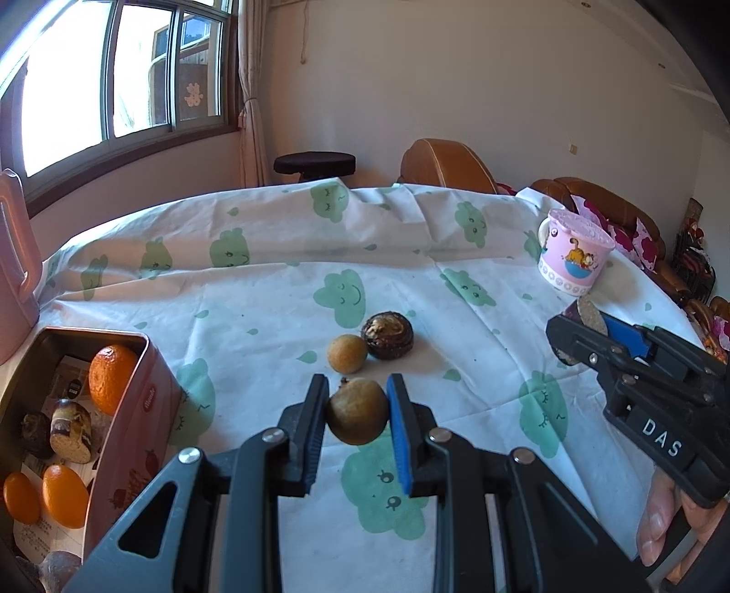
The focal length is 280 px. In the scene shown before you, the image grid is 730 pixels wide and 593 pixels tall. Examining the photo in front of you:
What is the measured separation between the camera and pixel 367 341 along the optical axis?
18.6cm

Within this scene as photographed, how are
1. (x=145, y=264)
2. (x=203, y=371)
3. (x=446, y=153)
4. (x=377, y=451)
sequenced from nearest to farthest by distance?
(x=377, y=451) → (x=203, y=371) → (x=145, y=264) → (x=446, y=153)

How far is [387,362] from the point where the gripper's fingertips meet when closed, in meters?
0.062

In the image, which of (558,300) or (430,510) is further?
(558,300)

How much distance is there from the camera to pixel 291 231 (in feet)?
0.908

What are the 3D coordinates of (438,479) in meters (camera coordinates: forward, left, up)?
(0.065, -0.023, -0.047)

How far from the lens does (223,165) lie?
1648 millimetres

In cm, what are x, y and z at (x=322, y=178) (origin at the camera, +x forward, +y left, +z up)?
(179.5, 24.6, 94.1)

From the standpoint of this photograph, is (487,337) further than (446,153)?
No

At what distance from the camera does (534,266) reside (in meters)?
0.319

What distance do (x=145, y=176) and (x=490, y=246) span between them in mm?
1515

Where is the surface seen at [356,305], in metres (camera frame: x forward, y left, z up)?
(0.232, 0.001, 0.005)

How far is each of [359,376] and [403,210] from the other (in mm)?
209

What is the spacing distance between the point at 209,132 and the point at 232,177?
44.9cm

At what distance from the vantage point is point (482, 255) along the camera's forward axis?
31.5cm

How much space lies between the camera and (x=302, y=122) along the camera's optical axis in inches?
75.45

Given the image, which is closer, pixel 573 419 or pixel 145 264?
pixel 573 419

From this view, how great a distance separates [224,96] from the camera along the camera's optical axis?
143.0 cm

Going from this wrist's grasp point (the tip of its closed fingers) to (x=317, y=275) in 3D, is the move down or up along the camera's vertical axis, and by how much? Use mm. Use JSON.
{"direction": "up", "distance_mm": 69}

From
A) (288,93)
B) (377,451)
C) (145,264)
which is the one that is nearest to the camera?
(377,451)

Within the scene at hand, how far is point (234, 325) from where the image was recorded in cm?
20.4

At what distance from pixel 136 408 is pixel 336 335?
146 millimetres

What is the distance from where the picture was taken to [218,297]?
229mm

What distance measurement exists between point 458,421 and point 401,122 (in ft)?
7.810

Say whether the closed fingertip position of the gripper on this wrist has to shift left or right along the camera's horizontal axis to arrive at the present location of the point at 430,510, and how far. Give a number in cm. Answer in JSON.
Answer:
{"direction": "right", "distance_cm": 3.7}

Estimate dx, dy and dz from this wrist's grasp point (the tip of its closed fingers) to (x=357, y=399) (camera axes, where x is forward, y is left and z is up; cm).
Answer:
(-2.9, 0.0, 0.2)

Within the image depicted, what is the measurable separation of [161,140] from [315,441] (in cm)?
167.2
